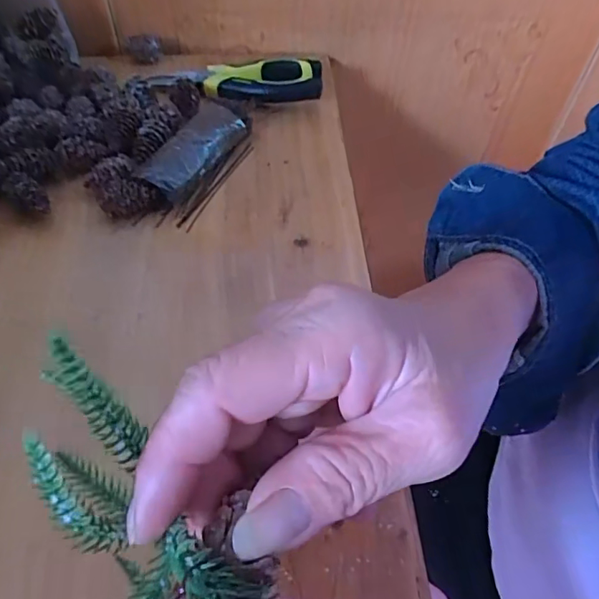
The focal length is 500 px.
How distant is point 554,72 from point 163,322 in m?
0.452

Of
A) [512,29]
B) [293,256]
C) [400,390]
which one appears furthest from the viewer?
[512,29]

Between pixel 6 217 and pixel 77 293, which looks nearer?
pixel 77 293

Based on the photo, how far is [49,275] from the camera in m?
0.303

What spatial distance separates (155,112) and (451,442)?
0.333 metres

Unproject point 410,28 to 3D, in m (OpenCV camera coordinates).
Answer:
(0.102, -0.248, 0.468)

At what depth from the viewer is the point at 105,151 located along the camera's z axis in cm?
35.9

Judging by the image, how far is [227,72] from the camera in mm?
420

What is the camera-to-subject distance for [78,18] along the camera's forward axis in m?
0.472

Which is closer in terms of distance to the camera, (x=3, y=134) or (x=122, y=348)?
(x=122, y=348)

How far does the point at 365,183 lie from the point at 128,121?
1.142 ft

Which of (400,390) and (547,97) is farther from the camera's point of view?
(547,97)

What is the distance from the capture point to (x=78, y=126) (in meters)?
0.361

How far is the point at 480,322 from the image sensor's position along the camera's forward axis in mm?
194

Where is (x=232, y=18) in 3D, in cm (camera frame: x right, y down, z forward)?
(-6.0, -24.9, 45.0)

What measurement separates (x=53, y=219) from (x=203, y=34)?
23.9cm

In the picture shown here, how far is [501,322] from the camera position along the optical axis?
199mm

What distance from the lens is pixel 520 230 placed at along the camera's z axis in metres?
0.242

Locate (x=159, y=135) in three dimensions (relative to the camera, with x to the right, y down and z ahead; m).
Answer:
(-0.102, -0.120, 0.366)

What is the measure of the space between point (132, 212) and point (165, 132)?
0.251ft

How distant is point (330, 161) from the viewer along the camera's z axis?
38.0 cm

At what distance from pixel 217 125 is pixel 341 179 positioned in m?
0.098

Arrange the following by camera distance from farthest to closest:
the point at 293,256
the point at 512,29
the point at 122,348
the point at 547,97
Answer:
the point at 547,97 > the point at 512,29 > the point at 293,256 > the point at 122,348
